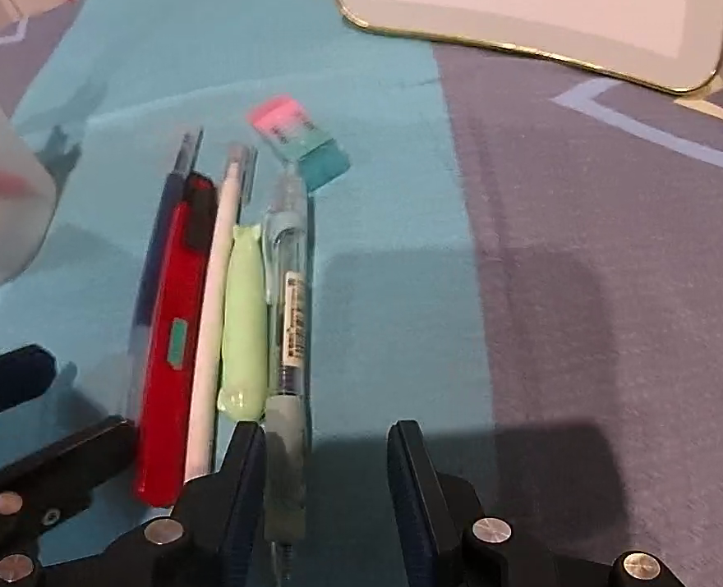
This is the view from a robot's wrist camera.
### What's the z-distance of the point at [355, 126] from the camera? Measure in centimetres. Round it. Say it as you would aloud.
twenty centimetres

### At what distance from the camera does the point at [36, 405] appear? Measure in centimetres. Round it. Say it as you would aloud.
fifteen centimetres

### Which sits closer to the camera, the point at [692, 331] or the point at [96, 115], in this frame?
the point at [692, 331]

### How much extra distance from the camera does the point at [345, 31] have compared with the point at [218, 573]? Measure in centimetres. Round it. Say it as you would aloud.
sixteen centimetres

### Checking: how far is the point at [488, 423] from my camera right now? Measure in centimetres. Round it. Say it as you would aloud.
fourteen centimetres

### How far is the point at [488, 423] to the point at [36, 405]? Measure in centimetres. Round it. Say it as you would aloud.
fifteen centimetres

